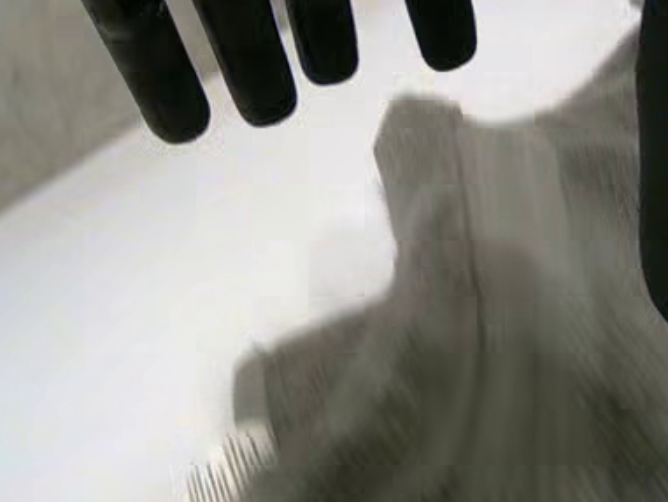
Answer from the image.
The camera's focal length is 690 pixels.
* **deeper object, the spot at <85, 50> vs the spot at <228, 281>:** spot at <85, 50>
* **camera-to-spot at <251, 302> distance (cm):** 47.8
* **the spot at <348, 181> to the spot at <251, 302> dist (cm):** 12.0
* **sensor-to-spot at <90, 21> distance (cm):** 70.7
